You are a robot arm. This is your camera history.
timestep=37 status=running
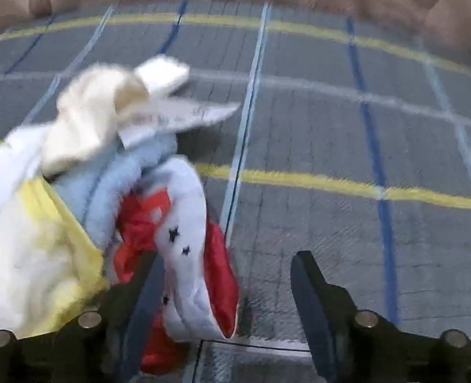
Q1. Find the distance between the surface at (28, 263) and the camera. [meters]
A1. 0.105m

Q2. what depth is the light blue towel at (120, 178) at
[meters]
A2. 0.160m

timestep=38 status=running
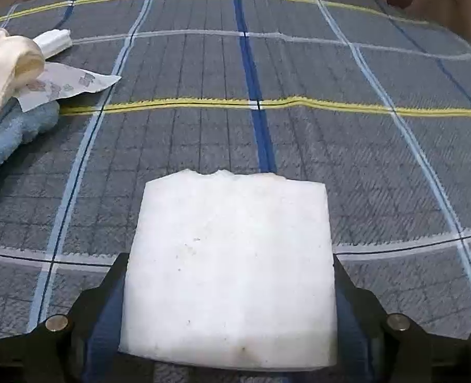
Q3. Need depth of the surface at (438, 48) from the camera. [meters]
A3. 0.299m

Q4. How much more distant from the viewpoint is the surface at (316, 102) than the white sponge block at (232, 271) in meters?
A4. 0.113m

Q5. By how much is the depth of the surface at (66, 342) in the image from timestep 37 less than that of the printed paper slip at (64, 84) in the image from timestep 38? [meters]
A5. 0.117m

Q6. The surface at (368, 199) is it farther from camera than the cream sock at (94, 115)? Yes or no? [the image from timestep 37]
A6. Yes

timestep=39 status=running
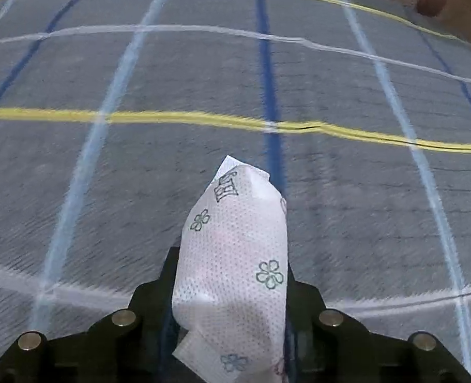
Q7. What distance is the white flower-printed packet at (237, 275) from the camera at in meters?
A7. 0.087m

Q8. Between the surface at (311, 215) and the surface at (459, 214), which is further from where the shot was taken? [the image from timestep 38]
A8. The surface at (459, 214)

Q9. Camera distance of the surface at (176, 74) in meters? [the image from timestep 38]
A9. 0.222m

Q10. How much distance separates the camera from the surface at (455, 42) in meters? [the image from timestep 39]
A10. 0.320m

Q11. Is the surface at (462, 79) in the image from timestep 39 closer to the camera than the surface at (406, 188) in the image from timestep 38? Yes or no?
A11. No

